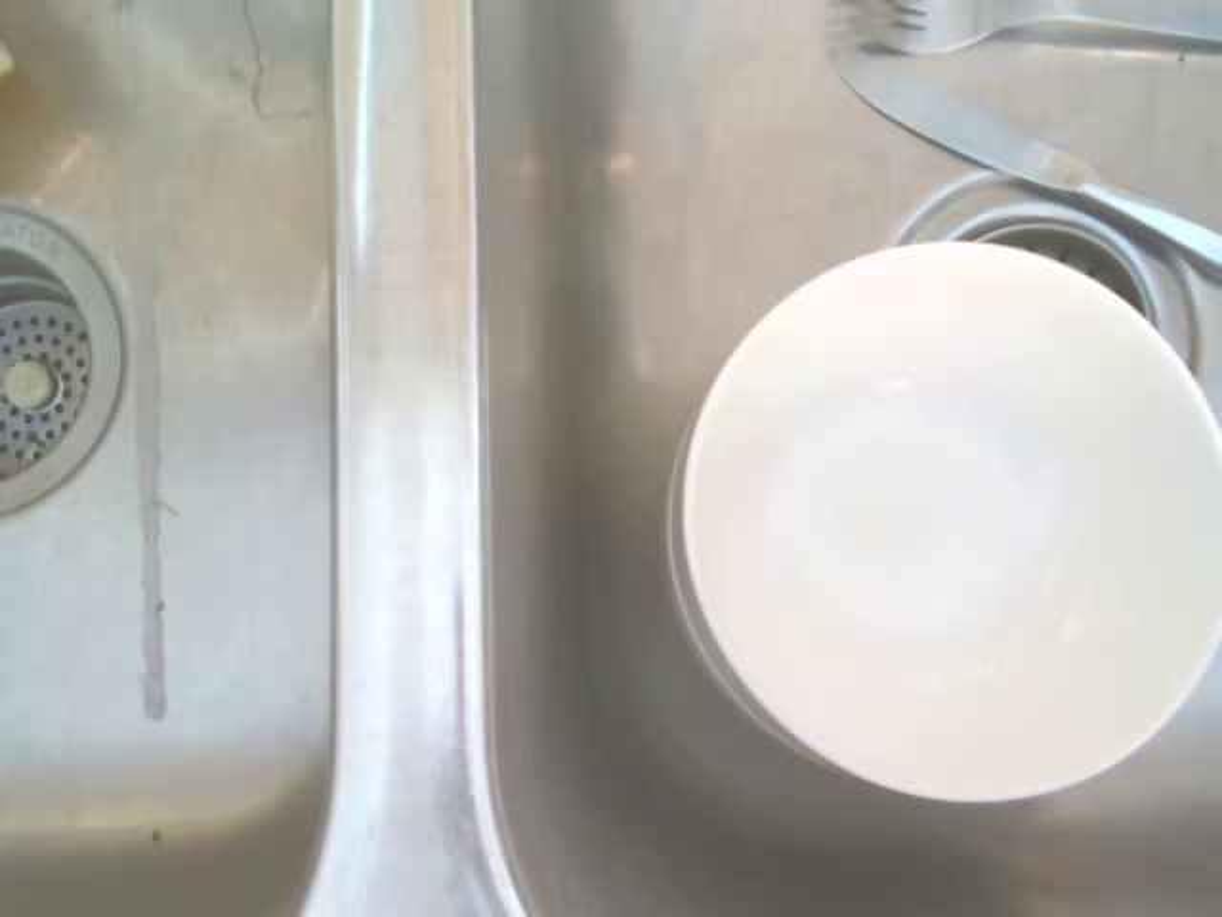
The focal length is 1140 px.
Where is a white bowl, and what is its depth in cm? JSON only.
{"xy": [955, 516], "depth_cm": 35.0}
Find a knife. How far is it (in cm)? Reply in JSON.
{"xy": [1012, 153], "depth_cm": 42.5}
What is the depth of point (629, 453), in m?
0.416
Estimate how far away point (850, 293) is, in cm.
32.8
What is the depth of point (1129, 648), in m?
0.325
